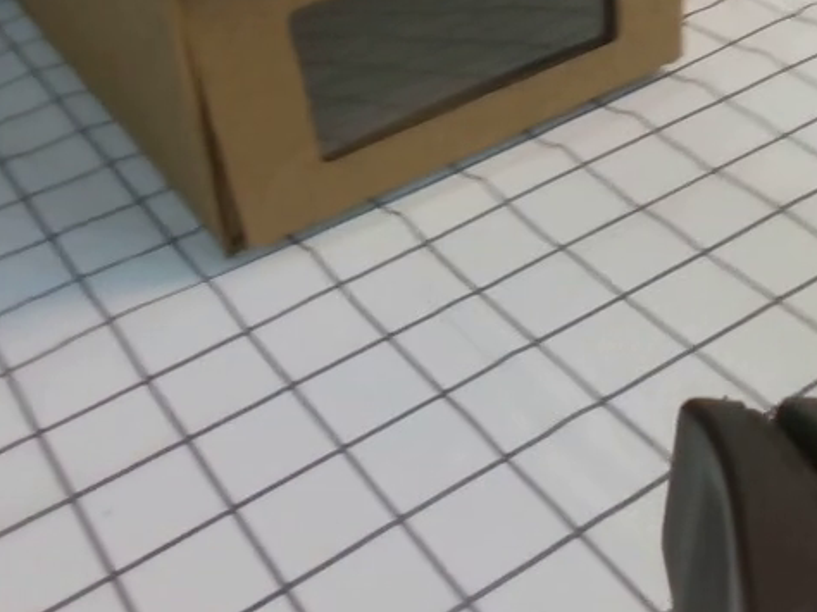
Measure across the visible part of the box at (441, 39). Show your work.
Real size ≈ 34.5 cm
Edges: (52, 39), (679, 39)
Size in pixels = 679 − 52 = 627 px
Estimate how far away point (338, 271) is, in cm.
46.4
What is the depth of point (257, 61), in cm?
42.6
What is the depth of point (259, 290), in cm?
46.0
